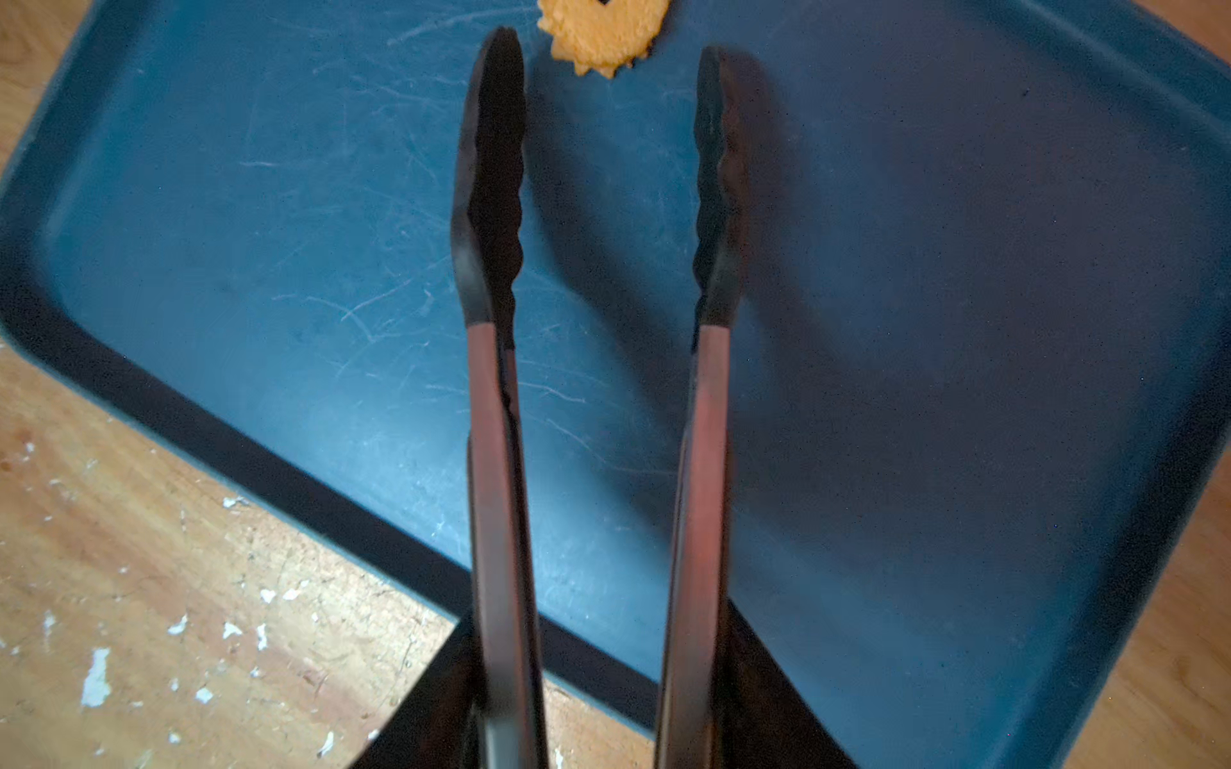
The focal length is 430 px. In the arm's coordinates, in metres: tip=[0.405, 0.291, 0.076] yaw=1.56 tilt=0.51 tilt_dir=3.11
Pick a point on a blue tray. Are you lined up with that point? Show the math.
Blue tray: at (985, 329)
Spot straight below the gripper: (602, 540)
Gap right in the image ≈ 0.134 m
Gap up in the image ≈ 0.069 m
Image right, in the arm's axes = (cos(yaw), sin(yaw)) = (cos(1.56), sin(1.56)) = (0.011, 1.000)
Image up, in the arm's axes = (-sin(yaw), cos(yaw)) = (-1.000, 0.011)
Move = gap right × image right + gap up × image up = 0.134 × (0.011, 1.000) + 0.069 × (-1.000, 0.011) = (-0.068, 0.135) m
Goal = tip + move = (0.405, 0.291) + (-0.068, 0.135) = (0.337, 0.426) m
Length of the move = √((-0.068)² + 0.135²) = 0.151 m
Lined up (within 0.02 m)? 0.151 ≥ 0.02, so no
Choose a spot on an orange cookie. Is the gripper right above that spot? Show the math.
Orange cookie: at (604, 36)
Spot straight below the gripper: (602, 540)
Gap right in the image ≈ -0.001 m
Gap up in the image ≈ 0.157 m
Image right, in the arm's axes = (cos(yaw), sin(yaw)) = (cos(1.56), sin(1.56)) = (0.011, 1.000)
Image up, in the arm's axes = (-sin(yaw), cos(yaw)) = (-1.000, 0.011)
Move = gap right × image right + gap up × image up = -0.001 × (0.011, 1.000) + 0.157 × (-1.000, 0.011) = (-0.157, 0.001) m
Goal = tip + move = (0.405, 0.291) + (-0.157, 0.001) = (0.248, 0.292) m
Length of the move = √((-0.157)² + 0.001²) = 0.157 m
Lined up (within 0.02 m)? 0.157 ≥ 0.02, so no
